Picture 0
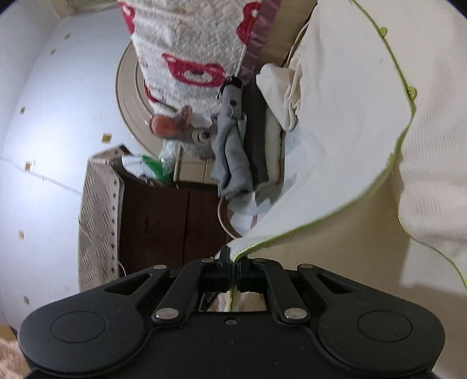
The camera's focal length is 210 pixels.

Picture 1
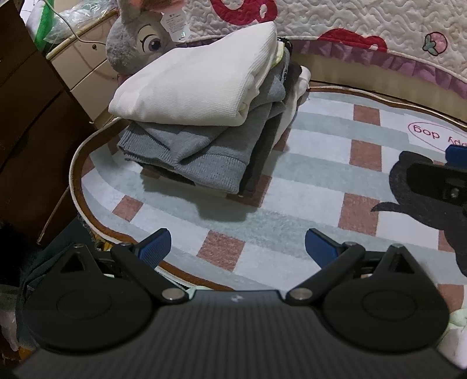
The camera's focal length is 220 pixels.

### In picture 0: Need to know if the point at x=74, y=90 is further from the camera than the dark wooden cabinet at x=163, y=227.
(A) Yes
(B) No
(A) Yes

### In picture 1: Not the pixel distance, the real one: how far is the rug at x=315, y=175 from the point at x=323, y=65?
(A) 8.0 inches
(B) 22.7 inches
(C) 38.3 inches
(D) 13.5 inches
(D) 13.5 inches

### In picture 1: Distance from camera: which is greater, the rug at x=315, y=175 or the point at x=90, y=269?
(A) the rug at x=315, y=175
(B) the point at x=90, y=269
(A) the rug at x=315, y=175

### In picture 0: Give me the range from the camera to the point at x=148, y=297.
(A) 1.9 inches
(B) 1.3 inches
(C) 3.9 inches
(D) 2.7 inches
(D) 2.7 inches

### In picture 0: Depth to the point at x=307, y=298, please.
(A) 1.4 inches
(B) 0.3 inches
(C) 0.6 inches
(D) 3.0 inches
(D) 3.0 inches

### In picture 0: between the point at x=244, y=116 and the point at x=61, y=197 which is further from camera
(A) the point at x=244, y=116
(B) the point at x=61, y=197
(B) the point at x=61, y=197

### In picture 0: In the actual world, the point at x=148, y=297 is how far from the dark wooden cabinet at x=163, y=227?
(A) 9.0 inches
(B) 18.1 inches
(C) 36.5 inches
(C) 36.5 inches

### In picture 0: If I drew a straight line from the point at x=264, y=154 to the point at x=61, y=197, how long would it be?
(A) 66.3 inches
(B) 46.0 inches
(A) 66.3 inches

